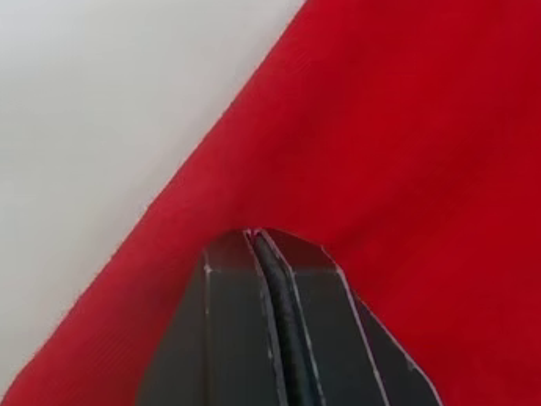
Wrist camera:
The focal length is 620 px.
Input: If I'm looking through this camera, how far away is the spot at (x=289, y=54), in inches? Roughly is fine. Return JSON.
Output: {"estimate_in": 4}
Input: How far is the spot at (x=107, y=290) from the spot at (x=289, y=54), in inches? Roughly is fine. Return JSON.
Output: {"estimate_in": 2}
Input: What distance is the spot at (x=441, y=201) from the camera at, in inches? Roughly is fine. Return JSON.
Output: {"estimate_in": 4}
